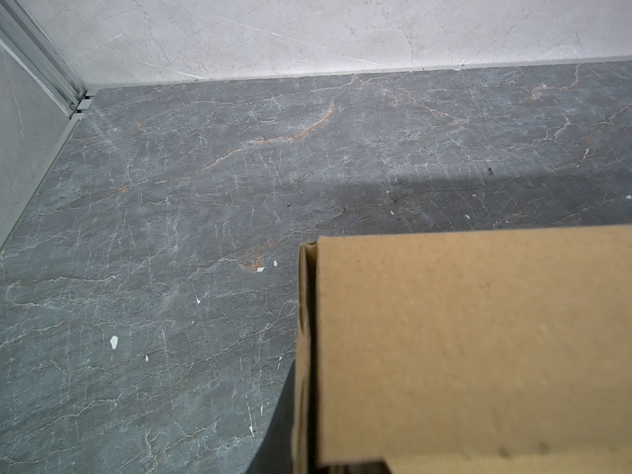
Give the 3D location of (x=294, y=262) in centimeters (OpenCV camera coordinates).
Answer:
(-2.0, 2.1, 24.7)

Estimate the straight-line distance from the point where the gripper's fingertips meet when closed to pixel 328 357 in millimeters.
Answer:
13

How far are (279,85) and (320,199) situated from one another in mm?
189

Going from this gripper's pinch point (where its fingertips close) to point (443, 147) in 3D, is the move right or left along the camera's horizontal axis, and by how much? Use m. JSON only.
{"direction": "right", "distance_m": 0.145}

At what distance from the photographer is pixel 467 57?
1.225ft

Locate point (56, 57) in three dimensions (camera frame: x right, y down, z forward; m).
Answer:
(-0.372, -0.241, 0.374)

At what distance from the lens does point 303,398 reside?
8.2cm

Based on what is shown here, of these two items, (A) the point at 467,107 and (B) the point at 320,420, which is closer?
(B) the point at 320,420

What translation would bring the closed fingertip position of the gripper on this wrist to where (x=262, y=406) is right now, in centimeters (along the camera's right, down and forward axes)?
(-3.9, 6.9, 10.4)

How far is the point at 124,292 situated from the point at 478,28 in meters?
0.515

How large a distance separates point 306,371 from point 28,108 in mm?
530

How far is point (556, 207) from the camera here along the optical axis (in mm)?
257

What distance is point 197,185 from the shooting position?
0.294 metres

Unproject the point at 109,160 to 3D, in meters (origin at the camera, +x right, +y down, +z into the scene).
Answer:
(-0.249, -0.087, 0.319)

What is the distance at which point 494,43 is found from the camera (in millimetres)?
362

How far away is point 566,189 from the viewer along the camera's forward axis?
0.265 metres

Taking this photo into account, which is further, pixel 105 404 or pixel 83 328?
pixel 83 328

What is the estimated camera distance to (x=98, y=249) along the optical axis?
267 millimetres

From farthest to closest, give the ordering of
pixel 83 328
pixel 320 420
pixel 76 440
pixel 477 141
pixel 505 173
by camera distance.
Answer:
1. pixel 477 141
2. pixel 505 173
3. pixel 83 328
4. pixel 76 440
5. pixel 320 420

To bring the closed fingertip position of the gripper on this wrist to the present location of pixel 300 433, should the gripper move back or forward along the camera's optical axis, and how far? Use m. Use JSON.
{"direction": "back", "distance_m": 0.020}

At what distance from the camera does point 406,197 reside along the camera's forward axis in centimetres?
27.2

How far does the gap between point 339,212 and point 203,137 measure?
19.5 cm

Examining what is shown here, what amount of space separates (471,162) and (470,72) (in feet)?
0.506

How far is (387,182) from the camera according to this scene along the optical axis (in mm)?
281

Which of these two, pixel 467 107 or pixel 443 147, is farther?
pixel 467 107

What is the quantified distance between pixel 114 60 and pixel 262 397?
1.549ft

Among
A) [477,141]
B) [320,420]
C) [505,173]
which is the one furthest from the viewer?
[477,141]
